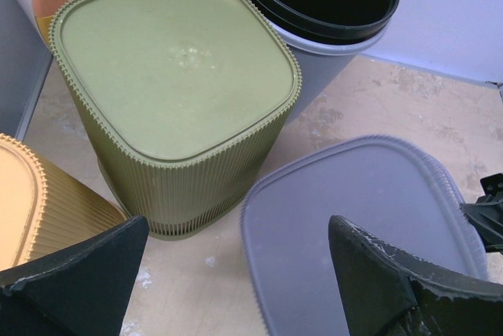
pointing line of jaws within 2 in of the green ribbed plastic basket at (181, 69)
Yes or no? -> No.
